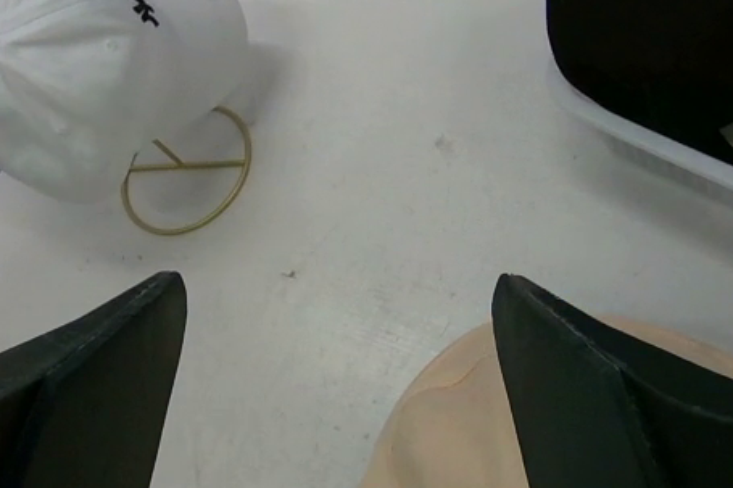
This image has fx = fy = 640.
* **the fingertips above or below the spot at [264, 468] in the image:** above
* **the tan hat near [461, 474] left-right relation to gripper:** right
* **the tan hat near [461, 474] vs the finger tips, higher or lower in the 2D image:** lower
